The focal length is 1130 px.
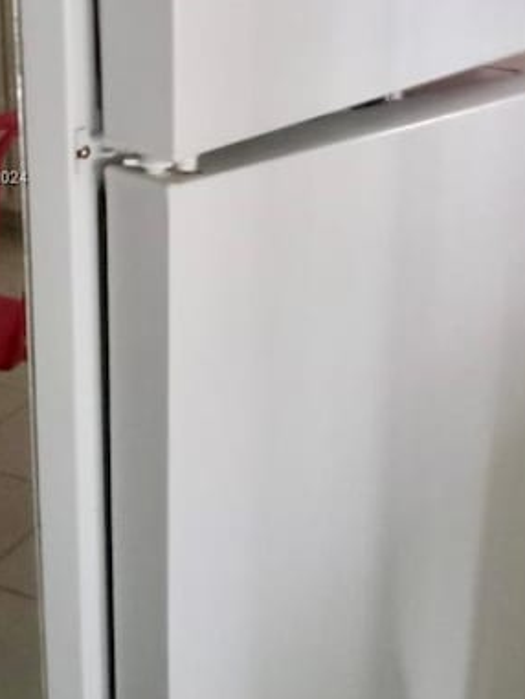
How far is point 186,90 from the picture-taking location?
0.68 metres

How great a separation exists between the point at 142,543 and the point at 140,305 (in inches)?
6.8

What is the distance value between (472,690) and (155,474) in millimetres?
630

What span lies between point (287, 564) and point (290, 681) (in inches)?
4.7

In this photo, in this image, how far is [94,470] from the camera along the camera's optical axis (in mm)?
791

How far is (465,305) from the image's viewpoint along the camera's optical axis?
101 cm

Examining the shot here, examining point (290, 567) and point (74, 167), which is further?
point (290, 567)

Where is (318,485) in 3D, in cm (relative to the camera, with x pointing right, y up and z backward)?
(4, -10, -91)

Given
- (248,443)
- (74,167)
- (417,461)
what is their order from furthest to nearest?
(417,461), (248,443), (74,167)

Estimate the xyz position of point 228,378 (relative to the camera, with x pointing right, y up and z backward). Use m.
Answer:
(-0.02, -0.02, -0.79)

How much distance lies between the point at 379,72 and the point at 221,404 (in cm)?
28

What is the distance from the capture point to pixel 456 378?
1.04m

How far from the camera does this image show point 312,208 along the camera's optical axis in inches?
31.5

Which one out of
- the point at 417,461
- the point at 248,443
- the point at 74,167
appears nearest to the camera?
the point at 74,167

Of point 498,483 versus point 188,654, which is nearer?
point 188,654

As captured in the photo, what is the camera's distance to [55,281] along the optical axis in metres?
0.73

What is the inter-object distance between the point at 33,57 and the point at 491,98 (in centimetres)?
44

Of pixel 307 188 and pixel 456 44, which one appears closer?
pixel 307 188

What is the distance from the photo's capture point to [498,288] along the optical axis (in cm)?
105

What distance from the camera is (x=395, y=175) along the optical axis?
2.85ft

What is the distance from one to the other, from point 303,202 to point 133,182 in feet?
0.47

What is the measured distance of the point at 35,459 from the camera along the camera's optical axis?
0.79 meters

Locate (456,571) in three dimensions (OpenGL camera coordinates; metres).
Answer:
(0.19, -0.22, -1.15)
